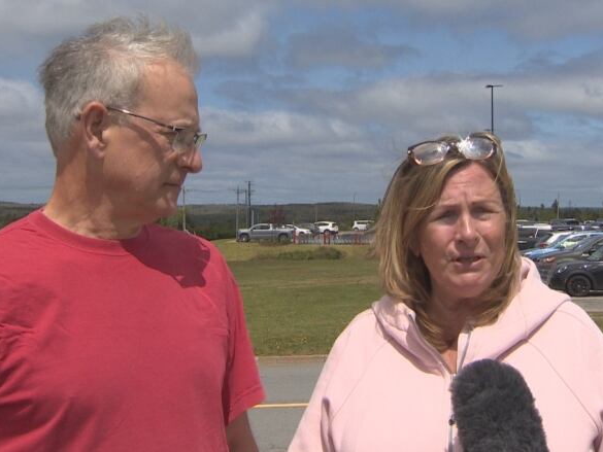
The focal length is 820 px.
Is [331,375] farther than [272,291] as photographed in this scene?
No

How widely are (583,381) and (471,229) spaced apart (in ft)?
1.79

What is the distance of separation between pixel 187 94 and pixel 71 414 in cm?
93

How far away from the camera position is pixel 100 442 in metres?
2.14

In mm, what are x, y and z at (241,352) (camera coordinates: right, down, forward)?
(-195, 414, 2669)

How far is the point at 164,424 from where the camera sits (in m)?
2.24

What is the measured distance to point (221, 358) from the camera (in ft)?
8.06

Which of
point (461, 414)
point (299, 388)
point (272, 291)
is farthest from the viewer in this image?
point (272, 291)

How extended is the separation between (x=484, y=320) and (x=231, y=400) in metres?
0.84

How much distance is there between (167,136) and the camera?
2278 mm

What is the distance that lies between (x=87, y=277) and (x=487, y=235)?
1.19 m

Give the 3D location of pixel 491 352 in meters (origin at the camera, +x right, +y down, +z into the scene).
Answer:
(0.55, 0.37, 2.39)

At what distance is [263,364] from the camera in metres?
12.6

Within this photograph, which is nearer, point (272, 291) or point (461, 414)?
point (461, 414)

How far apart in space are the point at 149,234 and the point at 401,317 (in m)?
0.83

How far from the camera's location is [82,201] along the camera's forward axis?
232cm

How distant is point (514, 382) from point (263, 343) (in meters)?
12.2

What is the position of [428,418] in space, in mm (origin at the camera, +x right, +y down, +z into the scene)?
(367, 557, 2364)

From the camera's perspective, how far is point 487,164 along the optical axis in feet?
8.40

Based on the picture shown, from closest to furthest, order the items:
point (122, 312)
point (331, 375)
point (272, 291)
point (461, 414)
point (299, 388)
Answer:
point (461, 414) < point (122, 312) < point (331, 375) < point (299, 388) < point (272, 291)

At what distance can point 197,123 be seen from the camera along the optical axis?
2355 millimetres

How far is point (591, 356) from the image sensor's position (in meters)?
2.33

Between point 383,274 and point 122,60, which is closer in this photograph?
point 122,60
